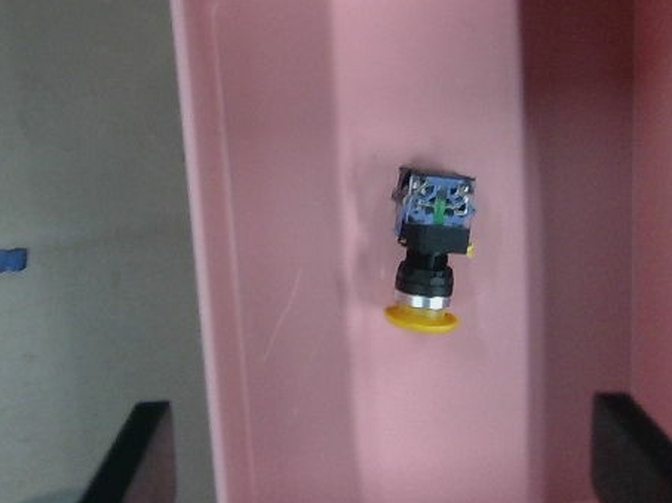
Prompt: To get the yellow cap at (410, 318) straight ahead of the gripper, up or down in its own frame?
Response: down

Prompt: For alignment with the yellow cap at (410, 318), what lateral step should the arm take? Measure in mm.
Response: right 29

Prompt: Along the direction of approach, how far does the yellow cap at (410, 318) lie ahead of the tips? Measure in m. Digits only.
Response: 0.175

